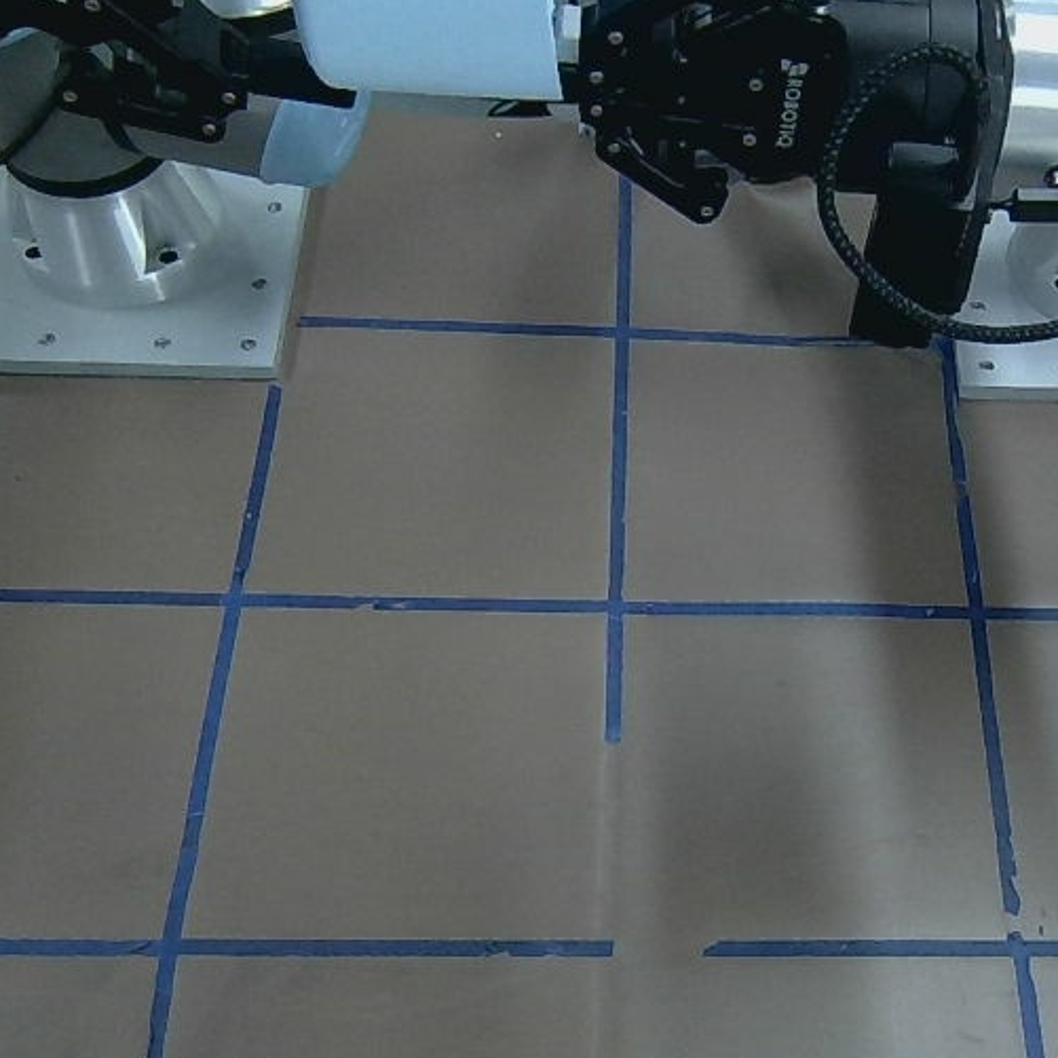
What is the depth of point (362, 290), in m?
1.10
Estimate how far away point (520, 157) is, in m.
1.17
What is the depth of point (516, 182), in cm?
116.3
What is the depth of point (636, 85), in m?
0.53
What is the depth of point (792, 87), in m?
0.54
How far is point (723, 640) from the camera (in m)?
0.96
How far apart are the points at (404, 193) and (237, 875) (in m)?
0.59
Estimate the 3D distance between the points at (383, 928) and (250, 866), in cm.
8.9
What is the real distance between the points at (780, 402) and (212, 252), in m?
0.44
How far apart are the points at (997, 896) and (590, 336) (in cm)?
51.6
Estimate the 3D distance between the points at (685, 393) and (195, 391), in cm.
34.9
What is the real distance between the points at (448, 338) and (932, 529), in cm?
38.5
